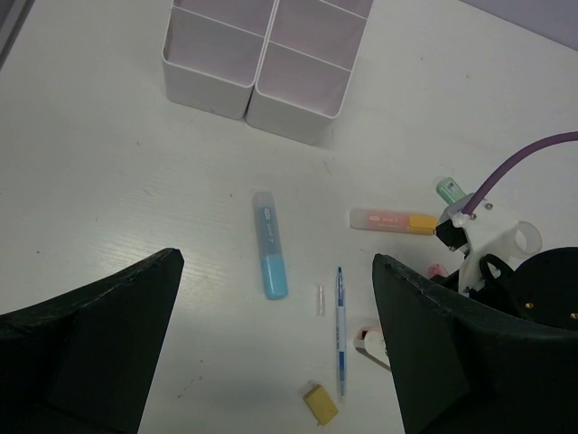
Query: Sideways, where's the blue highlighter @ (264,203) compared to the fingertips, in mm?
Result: Approximately 23 millimetres to the left.
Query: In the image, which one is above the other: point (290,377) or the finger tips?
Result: The finger tips appear above point (290,377) in the image.
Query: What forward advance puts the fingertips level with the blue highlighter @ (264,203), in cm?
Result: About 18.3 centimetres along the axis.
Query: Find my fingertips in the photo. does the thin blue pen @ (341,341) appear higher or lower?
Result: In the photo, the thin blue pen @ (341,341) appears lower than the fingertips.
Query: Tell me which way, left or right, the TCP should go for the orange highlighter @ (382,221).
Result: Should be right.
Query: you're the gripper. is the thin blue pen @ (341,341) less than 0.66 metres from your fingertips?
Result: yep
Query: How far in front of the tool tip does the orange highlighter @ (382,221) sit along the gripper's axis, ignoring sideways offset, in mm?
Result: 190 millimetres.
